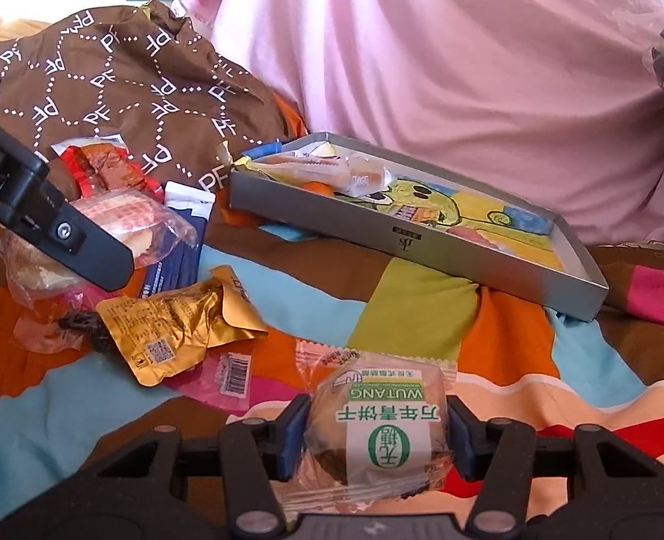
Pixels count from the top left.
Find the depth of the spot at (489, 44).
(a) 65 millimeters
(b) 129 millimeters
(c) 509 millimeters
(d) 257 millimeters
c
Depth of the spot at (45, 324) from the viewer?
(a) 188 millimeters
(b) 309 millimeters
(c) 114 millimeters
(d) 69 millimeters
a
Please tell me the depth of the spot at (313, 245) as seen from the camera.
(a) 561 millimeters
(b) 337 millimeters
b
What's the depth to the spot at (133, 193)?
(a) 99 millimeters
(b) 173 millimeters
b
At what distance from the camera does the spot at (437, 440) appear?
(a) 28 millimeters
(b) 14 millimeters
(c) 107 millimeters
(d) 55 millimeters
c
